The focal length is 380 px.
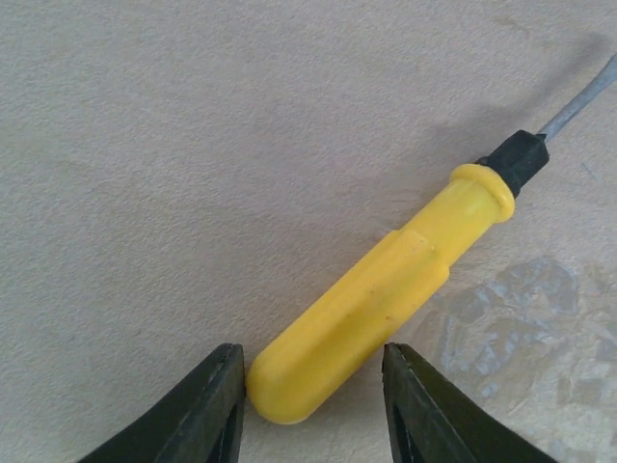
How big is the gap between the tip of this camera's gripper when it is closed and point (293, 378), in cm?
1.0

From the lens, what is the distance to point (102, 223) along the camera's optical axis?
99mm

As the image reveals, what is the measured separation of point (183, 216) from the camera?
3.99 inches

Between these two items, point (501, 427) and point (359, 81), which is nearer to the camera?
point (501, 427)

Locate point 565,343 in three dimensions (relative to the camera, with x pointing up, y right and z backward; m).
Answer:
(-0.033, 0.075, -0.109)

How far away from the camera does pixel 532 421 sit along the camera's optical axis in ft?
0.345

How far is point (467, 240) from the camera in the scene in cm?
9.5

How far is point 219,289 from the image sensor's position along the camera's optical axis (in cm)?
10.0

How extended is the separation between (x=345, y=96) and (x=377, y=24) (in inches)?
1.03

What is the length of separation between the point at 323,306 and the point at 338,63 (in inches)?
2.81

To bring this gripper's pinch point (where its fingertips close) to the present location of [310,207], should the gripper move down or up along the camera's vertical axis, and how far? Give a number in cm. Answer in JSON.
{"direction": "up", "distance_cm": 4.1}

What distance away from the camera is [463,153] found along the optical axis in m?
0.113

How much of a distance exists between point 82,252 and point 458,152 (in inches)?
4.29

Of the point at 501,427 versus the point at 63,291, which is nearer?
the point at 501,427

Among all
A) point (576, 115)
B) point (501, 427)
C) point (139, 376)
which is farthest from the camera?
point (576, 115)

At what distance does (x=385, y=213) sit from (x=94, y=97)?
8.7 cm

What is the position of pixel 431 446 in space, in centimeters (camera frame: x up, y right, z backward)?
(-3.4, 2.0, -6.0)

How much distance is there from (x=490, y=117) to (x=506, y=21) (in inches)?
1.32

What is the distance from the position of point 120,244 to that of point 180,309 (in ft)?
0.077

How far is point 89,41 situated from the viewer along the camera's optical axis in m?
0.104

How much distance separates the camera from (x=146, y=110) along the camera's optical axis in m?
0.104

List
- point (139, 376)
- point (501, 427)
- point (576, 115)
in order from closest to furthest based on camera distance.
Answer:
point (501, 427), point (139, 376), point (576, 115)

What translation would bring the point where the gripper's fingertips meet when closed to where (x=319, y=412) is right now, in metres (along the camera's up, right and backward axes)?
(-0.014, 0.001, -0.004)

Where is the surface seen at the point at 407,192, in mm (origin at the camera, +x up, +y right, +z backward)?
(12, 28, -109)

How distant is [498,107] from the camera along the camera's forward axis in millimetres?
116

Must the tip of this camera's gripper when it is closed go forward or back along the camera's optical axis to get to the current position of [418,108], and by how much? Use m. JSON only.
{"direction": "forward", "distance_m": 0.017}

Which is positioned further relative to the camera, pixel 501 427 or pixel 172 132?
pixel 172 132
